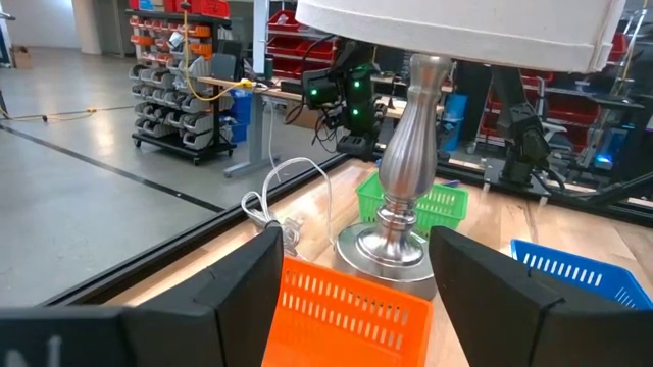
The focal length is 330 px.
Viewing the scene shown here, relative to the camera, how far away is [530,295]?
0.204 feet

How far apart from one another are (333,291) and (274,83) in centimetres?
219.9

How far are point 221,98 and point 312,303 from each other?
278.0 centimetres

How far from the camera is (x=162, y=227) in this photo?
178.0 centimetres

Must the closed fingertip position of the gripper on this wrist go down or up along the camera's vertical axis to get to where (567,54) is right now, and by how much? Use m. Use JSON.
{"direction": "up", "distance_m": 0.098}

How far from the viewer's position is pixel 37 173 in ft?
7.206

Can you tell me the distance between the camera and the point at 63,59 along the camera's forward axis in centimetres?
503.5

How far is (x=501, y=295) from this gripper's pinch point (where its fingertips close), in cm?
4.8

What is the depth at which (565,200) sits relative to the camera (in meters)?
0.653

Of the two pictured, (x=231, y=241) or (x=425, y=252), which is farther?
(x=231, y=241)

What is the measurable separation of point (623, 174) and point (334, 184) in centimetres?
397.1

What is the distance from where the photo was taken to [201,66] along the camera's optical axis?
92.94 inches

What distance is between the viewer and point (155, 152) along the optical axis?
2782mm

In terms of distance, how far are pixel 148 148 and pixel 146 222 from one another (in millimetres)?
1290

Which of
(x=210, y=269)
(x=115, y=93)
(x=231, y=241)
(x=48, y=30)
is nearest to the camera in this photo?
(x=210, y=269)

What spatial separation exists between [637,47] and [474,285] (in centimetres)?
475.6

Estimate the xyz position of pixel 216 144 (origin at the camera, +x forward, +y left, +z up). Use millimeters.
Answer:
(2852, 970, 369)

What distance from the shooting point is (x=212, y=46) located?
238.7cm

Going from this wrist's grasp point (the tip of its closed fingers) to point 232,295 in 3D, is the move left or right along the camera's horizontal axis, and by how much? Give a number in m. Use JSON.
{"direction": "left", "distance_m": 0.029}

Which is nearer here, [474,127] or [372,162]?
[372,162]

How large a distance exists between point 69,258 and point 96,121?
246.8cm

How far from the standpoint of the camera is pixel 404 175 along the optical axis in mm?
332

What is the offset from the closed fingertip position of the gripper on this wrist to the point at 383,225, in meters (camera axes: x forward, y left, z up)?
(0.259, -0.050, -0.024)

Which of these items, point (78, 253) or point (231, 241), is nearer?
point (231, 241)

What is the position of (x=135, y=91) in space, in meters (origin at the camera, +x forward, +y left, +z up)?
(2.827, 1.672, 0.826)

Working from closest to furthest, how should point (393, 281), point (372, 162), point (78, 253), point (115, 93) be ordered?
point (393, 281) → point (372, 162) → point (78, 253) → point (115, 93)

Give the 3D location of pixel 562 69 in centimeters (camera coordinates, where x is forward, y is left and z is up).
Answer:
(20.0, -14.3, 7.2)
